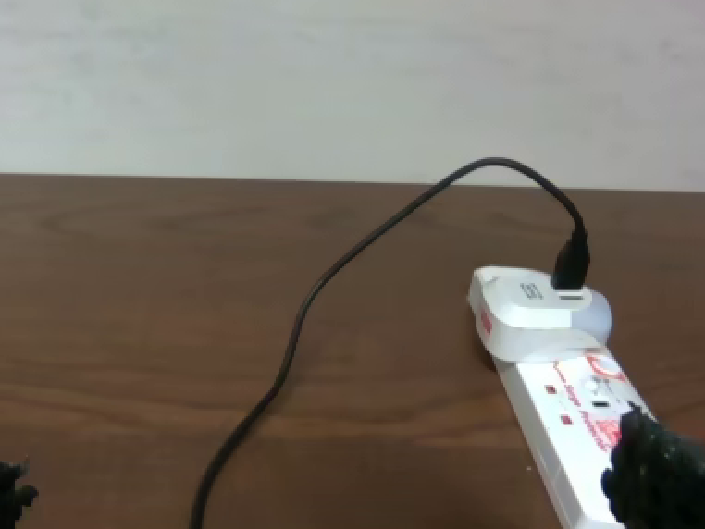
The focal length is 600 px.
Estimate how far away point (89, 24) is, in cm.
54.2
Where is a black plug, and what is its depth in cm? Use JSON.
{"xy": [574, 258], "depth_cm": 33.6}
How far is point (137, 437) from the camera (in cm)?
32.0
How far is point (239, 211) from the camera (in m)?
0.555
